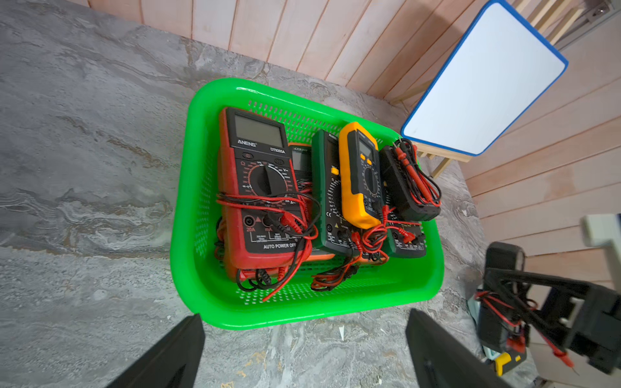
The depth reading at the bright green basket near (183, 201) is 19.8 cm.
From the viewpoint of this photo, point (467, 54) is 33.8 cm away.
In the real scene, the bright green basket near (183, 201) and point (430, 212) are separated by 29.8 cm, point to point.
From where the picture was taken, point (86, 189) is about 24.7 cm away.
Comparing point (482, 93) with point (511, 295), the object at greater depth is point (482, 93).
